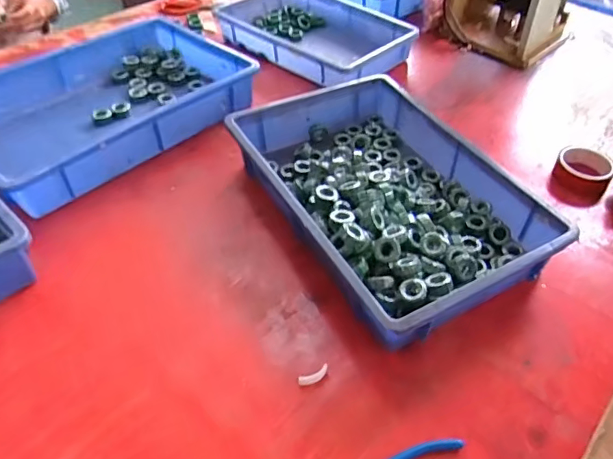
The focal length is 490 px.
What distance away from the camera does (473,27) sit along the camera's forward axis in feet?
3.813

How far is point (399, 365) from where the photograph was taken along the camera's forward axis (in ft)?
1.797

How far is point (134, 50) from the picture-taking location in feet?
3.190

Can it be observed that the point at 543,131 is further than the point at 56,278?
Yes

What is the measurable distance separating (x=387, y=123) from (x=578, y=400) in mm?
522

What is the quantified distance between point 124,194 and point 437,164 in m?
0.471

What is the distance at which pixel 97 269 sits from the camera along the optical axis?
64.9 centimetres

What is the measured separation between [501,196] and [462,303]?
0.209 m

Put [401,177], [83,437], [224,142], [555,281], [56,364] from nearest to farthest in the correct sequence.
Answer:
[83,437], [56,364], [555,281], [401,177], [224,142]

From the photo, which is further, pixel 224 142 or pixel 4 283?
pixel 224 142

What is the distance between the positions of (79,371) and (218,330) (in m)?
0.145

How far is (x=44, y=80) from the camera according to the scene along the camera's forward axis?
0.899 meters

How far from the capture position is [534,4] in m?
0.948

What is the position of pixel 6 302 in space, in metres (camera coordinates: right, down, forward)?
(-0.346, 0.086, 0.620)

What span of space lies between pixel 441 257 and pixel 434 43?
0.745 metres

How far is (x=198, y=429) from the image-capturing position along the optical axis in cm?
49.8

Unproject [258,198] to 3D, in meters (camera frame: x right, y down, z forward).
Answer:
(-0.067, -0.046, 0.739)

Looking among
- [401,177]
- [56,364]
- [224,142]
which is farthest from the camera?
[224,142]

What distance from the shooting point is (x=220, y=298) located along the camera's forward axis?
604mm

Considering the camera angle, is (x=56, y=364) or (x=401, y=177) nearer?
(x=56, y=364)

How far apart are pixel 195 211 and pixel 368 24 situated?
0.604 m

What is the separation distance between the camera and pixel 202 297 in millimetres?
604

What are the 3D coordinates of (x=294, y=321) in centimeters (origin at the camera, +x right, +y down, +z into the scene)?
(-1.2, 10.8, 58.5)
